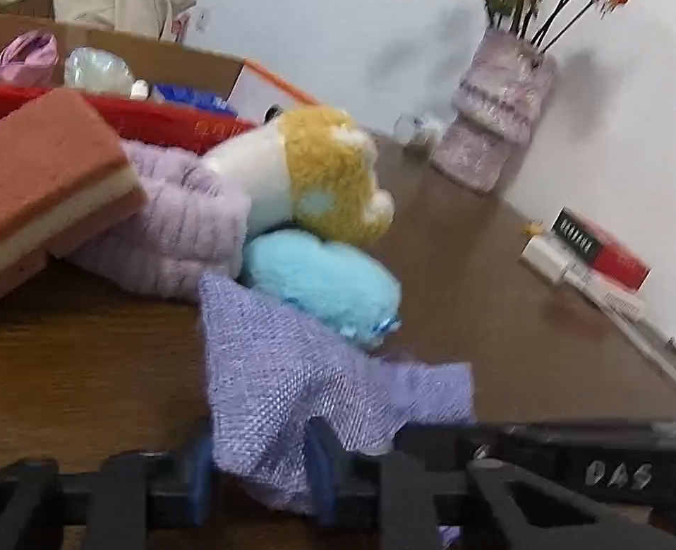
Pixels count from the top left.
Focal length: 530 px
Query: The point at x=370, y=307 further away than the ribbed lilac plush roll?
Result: Yes.
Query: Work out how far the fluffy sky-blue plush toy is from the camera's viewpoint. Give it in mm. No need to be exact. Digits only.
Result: 247
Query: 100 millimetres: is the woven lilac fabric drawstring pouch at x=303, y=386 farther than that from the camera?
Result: Yes.
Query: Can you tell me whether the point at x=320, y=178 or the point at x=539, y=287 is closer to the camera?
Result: point at x=320, y=178
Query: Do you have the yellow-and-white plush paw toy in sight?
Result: Yes.
